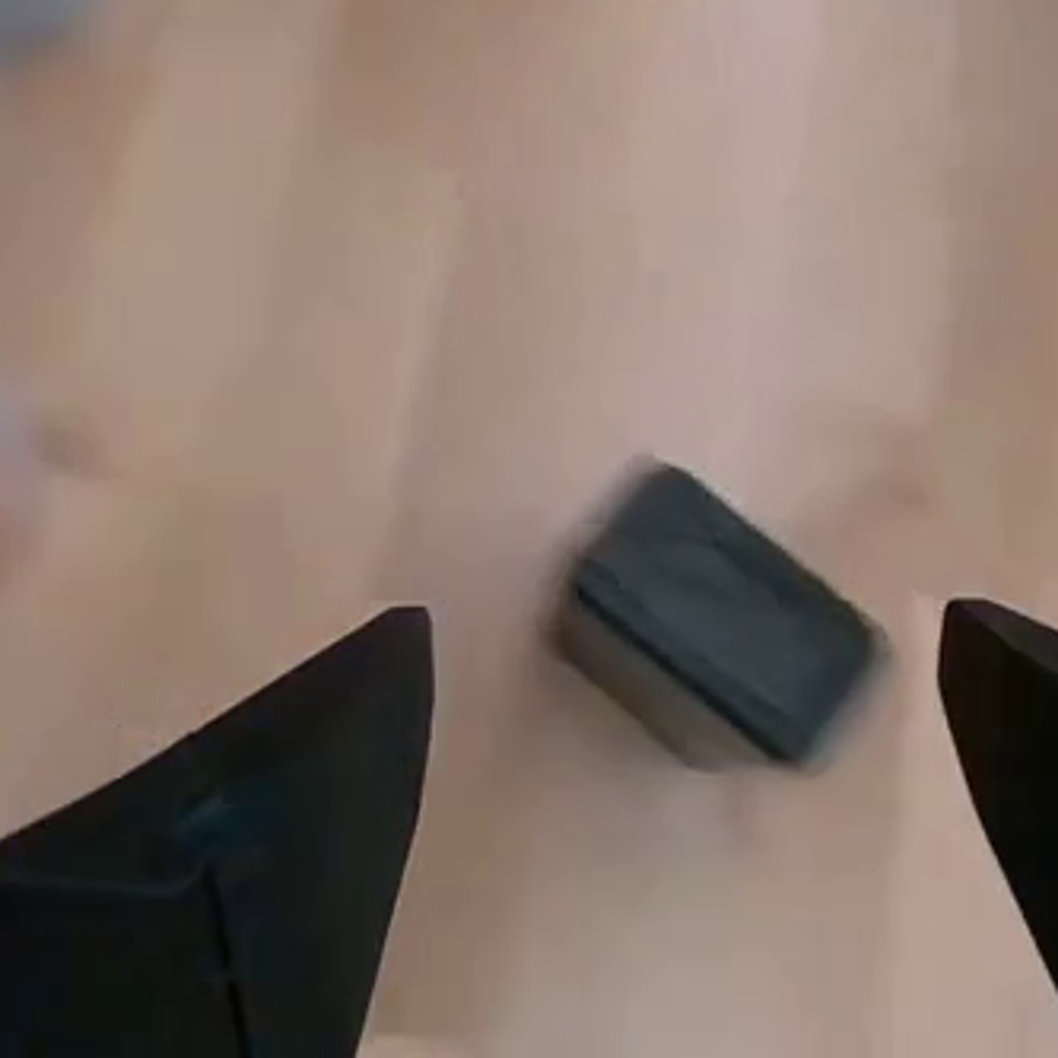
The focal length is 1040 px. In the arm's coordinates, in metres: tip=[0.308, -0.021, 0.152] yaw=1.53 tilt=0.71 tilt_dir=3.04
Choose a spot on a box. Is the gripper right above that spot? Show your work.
Box: at (722, 614)
Going straight down, the gripper lands at: (581, 772)
Offset right in the image ~ 0.020 m
Offset up in the image ~ 0.021 m
Image right, in the arm's axes = (cos(yaw), sin(yaw)) = (cos(1.53), sin(1.53)) = (0.041, 0.999)
Image up, in the arm's axes = (-sin(yaw), cos(yaw)) = (-0.999, 0.041)
Move = offset right * image right + offset up * image up = 0.020 * (0.041, 0.999) + 0.021 * (-0.999, 0.041) = (-0.020, 0.021) m
New position = tip + move = (0.308, -0.021) + (-0.020, 0.021) = (0.288, 0.000) m
Length of the move = sqrt((-0.020)**2 + 0.021**2) = 0.029 m
Lined up (within 0.02 m)? 0.029 >= 0.02, so no
